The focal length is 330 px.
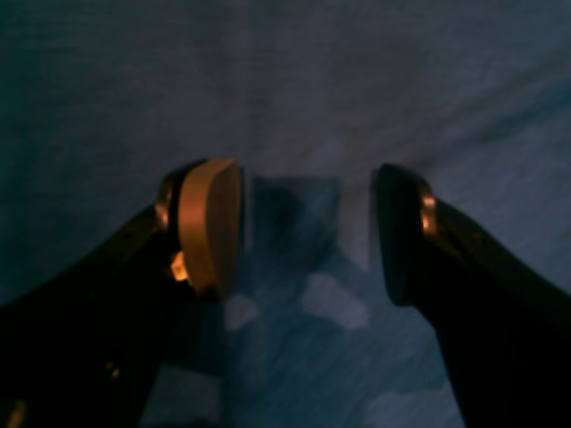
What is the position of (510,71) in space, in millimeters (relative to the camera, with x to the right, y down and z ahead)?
(81, -52, 113)

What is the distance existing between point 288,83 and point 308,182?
4.0 cm

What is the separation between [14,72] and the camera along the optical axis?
14.6 cm

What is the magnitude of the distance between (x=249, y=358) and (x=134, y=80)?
0.127 m

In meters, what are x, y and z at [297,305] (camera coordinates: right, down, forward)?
(0.005, 0.039, 0.138)

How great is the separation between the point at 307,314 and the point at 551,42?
0.448ft

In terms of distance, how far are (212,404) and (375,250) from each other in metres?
0.103

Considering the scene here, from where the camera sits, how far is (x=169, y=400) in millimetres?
154

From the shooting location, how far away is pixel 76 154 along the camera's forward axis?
0.146 m

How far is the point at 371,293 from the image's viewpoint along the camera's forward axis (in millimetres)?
132

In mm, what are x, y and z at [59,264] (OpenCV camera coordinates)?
(-102, 23, 153)

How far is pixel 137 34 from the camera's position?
135 millimetres

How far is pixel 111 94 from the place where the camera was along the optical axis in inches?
5.49

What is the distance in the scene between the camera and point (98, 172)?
0.476ft

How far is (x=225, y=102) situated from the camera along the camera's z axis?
132mm

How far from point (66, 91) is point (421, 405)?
0.661 ft

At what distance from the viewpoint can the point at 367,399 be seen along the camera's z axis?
138 millimetres

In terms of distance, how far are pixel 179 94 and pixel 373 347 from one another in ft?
0.432
